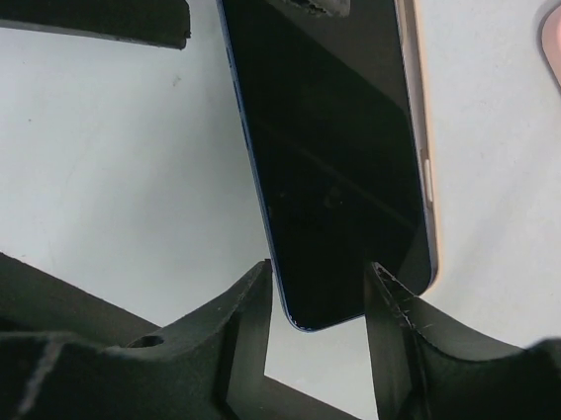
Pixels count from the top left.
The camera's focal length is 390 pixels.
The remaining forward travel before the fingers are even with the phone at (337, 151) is 4 cm.
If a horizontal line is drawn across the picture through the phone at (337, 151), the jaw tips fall below it.
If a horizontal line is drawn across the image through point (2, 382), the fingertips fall above it.
